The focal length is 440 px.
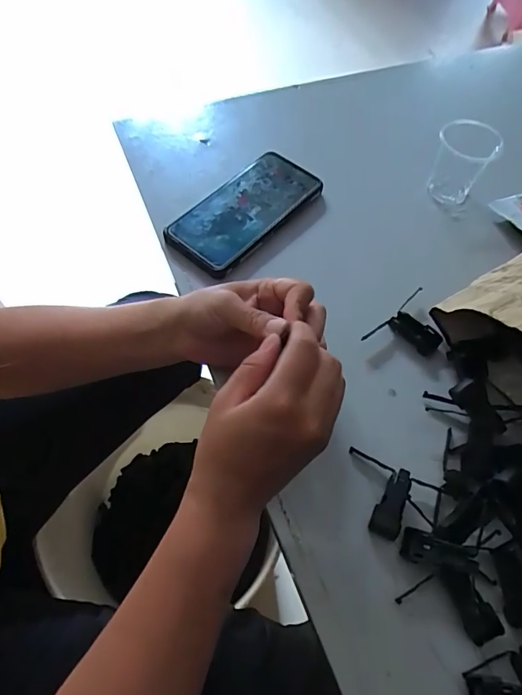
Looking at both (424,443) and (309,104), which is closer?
(424,443)

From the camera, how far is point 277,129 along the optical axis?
28.46 inches

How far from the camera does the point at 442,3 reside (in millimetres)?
1847

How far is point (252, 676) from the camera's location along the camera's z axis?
303mm

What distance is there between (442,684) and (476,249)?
399mm

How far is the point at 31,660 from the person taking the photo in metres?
0.327

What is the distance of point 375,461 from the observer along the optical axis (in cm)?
34.3

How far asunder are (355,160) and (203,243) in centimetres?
57.0

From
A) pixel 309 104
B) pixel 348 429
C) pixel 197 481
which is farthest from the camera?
pixel 309 104

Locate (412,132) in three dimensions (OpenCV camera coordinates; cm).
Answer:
(27.3, -38.7, 80.1)

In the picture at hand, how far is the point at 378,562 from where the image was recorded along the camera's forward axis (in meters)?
0.311

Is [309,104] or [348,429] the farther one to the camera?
[309,104]

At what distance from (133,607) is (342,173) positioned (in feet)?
2.759

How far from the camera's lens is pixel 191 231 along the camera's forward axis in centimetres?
44.3

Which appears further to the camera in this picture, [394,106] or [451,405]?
[394,106]

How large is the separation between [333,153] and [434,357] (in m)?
0.556

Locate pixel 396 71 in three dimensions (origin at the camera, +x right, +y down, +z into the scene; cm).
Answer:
(19.0, -38.7, 62.3)

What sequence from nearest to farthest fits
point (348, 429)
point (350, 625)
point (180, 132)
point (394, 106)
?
point (350, 625)
point (348, 429)
point (180, 132)
point (394, 106)

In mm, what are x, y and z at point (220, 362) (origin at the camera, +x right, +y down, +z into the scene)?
(-33, 12, 365)

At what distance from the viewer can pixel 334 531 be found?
1.060 feet

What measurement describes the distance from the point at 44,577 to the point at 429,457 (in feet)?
1.354

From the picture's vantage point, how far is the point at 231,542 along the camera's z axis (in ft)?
0.863

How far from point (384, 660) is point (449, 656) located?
0.138 feet
